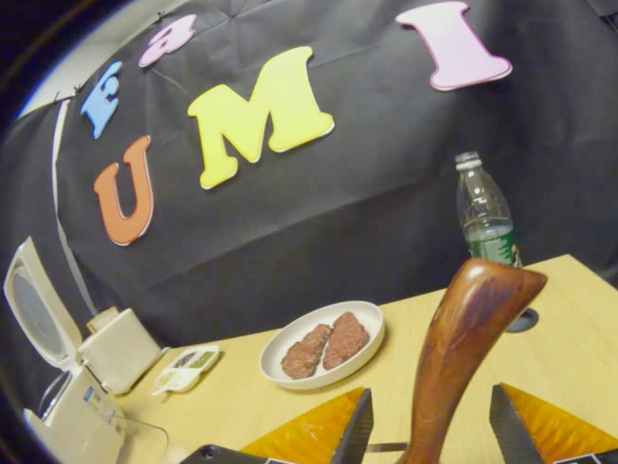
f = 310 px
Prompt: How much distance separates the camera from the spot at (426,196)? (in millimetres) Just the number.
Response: 556

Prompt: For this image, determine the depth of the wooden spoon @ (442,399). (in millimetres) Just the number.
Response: 80

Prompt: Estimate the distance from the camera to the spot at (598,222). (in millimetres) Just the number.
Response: 419

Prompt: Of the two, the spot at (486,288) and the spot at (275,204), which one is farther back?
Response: spot at (275,204)

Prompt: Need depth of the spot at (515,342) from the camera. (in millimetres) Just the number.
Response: 258

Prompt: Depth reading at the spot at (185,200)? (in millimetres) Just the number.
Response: 748

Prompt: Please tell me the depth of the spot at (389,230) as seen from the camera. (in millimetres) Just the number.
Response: 595

